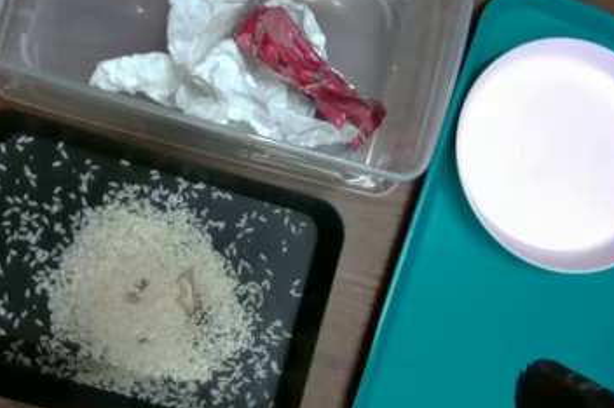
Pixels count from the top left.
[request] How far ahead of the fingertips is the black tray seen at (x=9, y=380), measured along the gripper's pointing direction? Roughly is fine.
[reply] 23 cm.
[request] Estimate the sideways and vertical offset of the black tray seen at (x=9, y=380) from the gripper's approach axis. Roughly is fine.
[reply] 17 cm left, 24 cm down.
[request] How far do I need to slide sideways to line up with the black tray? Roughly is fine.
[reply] 17 cm left.
